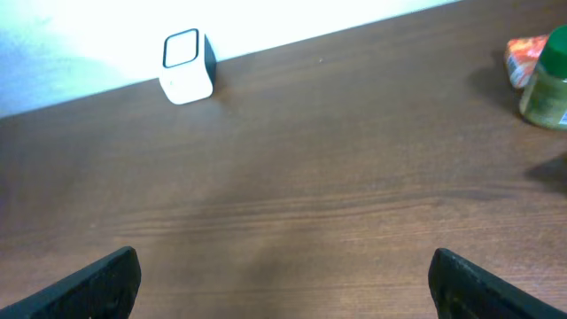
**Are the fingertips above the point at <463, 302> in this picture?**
yes

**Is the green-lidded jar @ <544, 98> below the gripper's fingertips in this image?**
no

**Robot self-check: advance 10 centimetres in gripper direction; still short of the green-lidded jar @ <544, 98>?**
yes

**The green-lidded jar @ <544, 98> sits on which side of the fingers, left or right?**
right

